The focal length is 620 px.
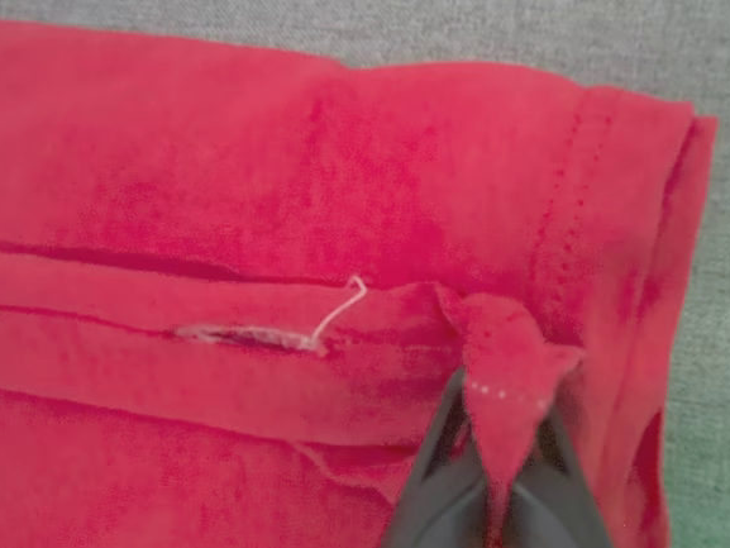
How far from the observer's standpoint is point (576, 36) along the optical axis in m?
0.118

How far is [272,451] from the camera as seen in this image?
116 millimetres

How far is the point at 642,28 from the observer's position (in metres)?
0.115

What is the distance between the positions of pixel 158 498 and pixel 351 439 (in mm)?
37

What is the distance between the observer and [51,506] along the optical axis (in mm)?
125

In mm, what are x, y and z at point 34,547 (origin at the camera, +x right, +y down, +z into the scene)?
(-60, 50, 124)

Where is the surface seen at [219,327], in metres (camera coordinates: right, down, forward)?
(-0.025, 0.009, 0.117)

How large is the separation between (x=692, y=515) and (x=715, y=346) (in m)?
0.030

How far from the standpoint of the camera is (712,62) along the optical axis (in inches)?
4.34

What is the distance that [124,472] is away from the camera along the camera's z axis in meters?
0.123

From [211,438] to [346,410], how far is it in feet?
0.087

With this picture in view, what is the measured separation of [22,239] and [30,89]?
3.2 cm

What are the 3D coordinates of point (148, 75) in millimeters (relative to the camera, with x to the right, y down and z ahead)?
(-42, -40, 133)

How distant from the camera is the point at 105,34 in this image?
141mm

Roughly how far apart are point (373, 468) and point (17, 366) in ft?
0.231

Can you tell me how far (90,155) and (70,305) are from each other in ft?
0.096

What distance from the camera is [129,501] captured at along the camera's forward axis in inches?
4.77

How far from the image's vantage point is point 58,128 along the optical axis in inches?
5.27
